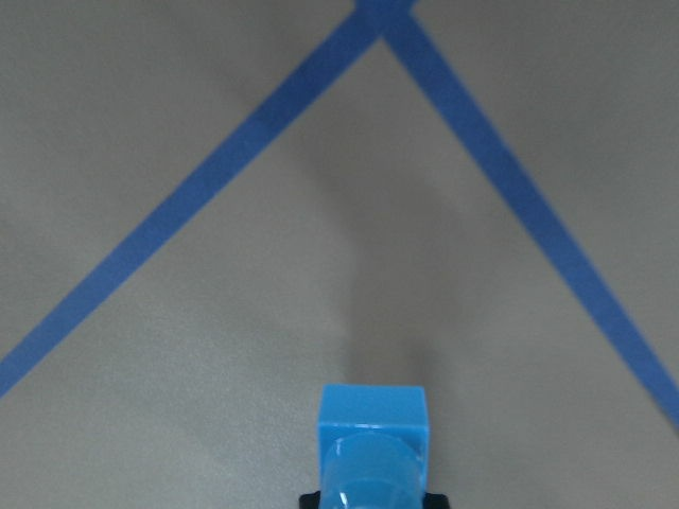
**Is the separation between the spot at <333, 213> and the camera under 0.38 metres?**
Yes

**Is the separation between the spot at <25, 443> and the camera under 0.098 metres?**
No

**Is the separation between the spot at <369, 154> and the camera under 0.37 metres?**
Yes

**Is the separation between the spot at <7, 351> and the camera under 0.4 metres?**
Yes

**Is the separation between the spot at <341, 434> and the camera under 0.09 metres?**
No

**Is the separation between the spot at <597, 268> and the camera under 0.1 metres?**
No

